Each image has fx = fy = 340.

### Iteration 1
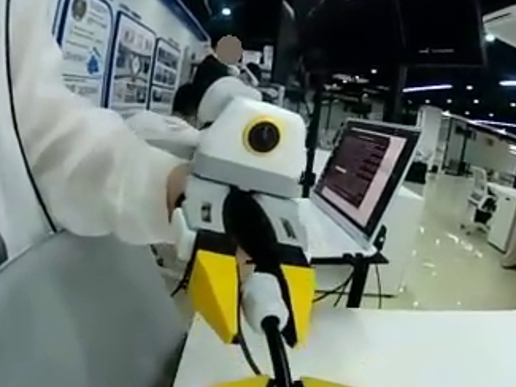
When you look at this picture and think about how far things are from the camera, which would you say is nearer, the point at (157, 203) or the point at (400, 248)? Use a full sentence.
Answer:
Comparing how far the point at (157, 203) and the point at (400, 248) are from the camera, the nearer is the point at (157, 203).

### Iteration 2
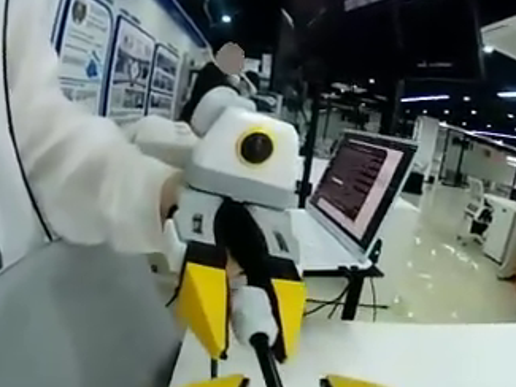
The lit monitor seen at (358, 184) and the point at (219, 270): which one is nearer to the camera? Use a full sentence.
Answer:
Between the lit monitor seen at (358, 184) and the point at (219, 270), the one that comes first in depth is the point at (219, 270).
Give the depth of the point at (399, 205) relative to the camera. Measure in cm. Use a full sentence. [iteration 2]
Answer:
The camera is separated from the point at (399, 205) by 196.5 centimetres.
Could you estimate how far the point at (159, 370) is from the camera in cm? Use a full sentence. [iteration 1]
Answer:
The point at (159, 370) is at a depth of 42.1 centimetres.

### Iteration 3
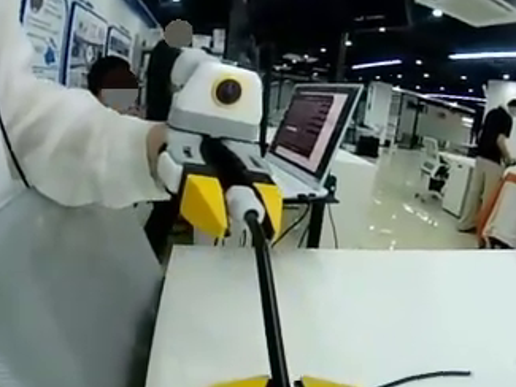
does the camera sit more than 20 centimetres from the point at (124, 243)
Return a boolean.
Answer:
True
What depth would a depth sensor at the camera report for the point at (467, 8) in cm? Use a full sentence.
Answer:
Measured from the camera, the point at (467, 8) is 258.8 centimetres away.

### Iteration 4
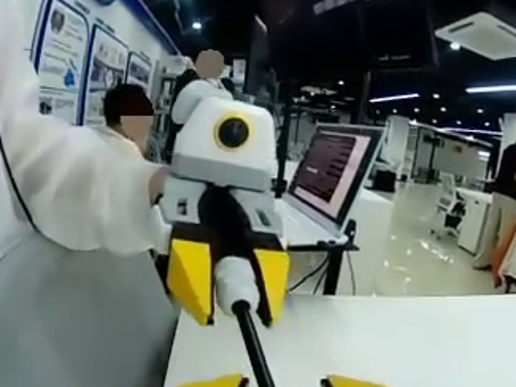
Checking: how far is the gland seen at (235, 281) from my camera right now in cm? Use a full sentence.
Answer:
The scene depth at the gland seen at (235, 281) is 15.4 centimetres.
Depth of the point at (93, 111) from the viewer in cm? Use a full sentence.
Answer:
By my estimate, the point at (93, 111) is 243.6 centimetres from the camera.

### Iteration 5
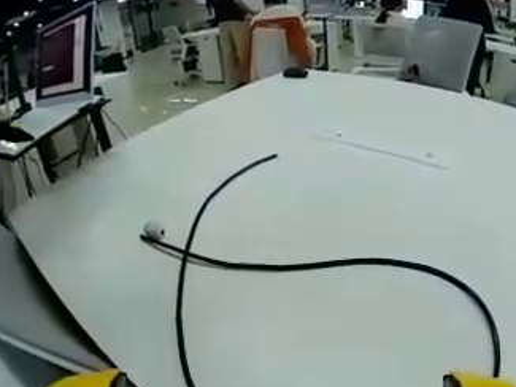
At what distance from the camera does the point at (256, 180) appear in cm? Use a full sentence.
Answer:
The distance from the camera to the point at (256, 180) is 57.7 centimetres.
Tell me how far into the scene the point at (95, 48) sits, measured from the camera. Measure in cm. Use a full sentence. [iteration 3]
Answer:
From the lens, the point at (95, 48) is about 259.7 centimetres away.
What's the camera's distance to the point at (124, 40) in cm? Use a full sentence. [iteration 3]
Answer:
The distance between the lens and the point at (124, 40) is 325.7 centimetres.
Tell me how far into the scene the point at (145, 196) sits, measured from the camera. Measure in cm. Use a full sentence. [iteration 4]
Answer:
Measured from the camera, the point at (145, 196) is 29.7 centimetres away.
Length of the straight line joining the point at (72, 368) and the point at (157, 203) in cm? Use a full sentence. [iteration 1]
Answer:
The distance of the point at (72, 368) from the point at (157, 203) is about 20.0 centimetres.
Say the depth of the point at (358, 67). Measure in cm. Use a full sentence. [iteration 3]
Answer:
The scene depth at the point at (358, 67) is 550.2 centimetres.
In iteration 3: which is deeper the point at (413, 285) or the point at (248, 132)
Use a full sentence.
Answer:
Between the point at (413, 285) and the point at (248, 132), the object deeper in the scene is the point at (413, 285).
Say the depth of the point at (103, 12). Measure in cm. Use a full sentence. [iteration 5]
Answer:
The point at (103, 12) lies at roughly 485.3 centimetres from the camera.
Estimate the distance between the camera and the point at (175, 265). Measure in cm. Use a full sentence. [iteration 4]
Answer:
The camera's distance to the point at (175, 265) comes out to 16.9 centimetres.
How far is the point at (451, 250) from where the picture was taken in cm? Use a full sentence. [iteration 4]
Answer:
The scene depth at the point at (451, 250) is 378.6 centimetres.
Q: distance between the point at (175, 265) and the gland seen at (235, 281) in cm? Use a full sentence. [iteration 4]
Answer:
Between the point at (175, 265) and the gland seen at (235, 281), the distance is 3.6 centimetres.
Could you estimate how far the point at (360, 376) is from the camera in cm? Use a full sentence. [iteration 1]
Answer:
The estimated depth of the point at (360, 376) from the camera is 45.2 centimetres.
